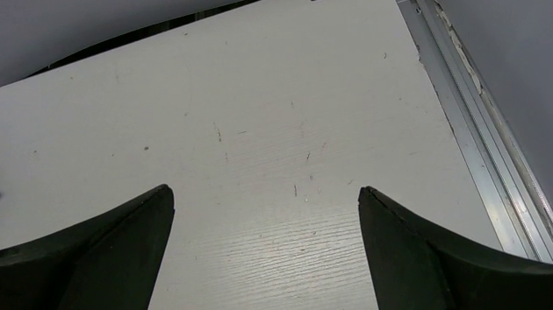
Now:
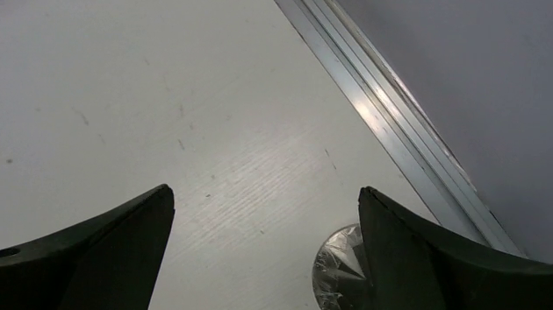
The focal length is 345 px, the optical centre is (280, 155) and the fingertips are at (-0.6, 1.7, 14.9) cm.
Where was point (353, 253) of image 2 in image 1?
out of view
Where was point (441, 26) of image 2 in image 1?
out of view
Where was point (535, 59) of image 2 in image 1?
out of view
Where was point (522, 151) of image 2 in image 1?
out of view
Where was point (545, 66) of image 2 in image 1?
out of view
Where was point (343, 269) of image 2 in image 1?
out of view
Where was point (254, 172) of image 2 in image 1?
[358, 245]
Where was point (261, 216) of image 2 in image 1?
[348, 294]
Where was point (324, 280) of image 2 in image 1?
out of view
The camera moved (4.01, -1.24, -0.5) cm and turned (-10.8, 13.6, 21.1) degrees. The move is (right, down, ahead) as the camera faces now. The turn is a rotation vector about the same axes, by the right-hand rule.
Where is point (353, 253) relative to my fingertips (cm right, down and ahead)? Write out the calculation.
Same point in image 1: out of view, so can't triangulate
Depth: about 21.4 cm
Right of the camera = (x - centre x) * depth / focal length = (353 - 280) * 21.4 / 345 = 4.5 cm
Down from the camera = (y - centre y) * depth / focal length = (253 - 155) * 21.4 / 345 = 6.1 cm
Offset = (right, down, depth) - fingertips = (4.5, 6.1, 21.4) - (-0.6, 1.7, 14.9) = (5.1, 4.4, 6.5) cm
Between the fingers? no
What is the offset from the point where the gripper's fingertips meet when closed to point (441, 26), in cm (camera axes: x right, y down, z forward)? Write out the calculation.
Same point in image 1: out of view, so can't triangulate
Depth: about 30.0 cm
Right of the camera: about 14.1 cm
Down from the camera: about -11.4 cm
Offset = (right, down, depth) - fingertips = (14.1, -11.4, 30.0) - (-0.6, 1.7, 14.9) = (14.7, -13.1, 15.1) cm
Between the fingers? no
